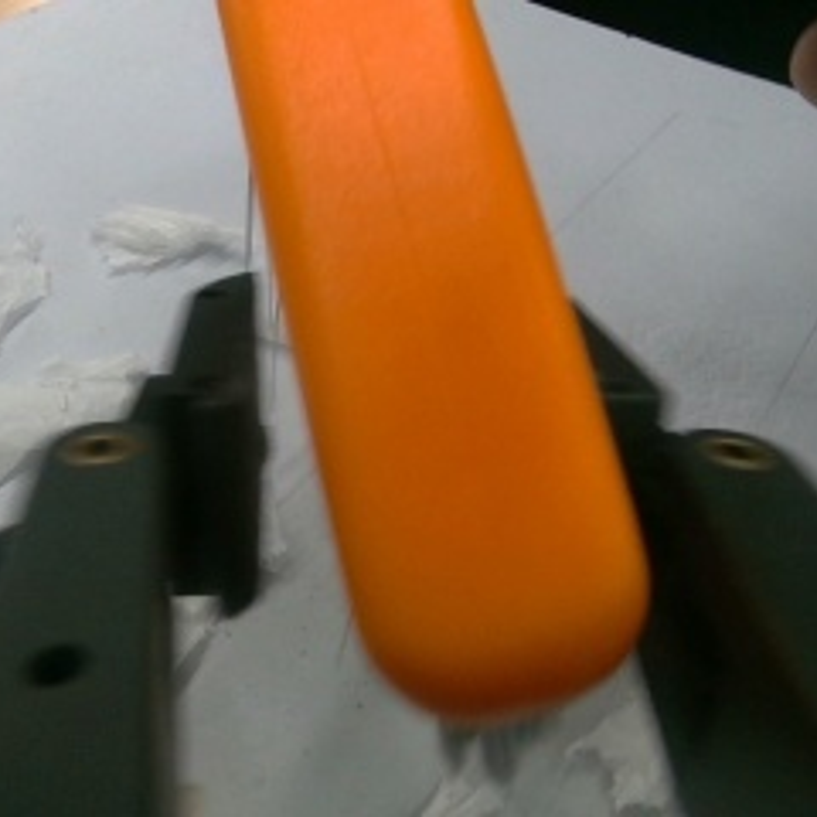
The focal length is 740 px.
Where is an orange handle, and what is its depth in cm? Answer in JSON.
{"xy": [485, 522], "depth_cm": 6.8}
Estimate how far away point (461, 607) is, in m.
0.066
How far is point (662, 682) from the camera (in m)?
0.079
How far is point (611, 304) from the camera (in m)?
0.254
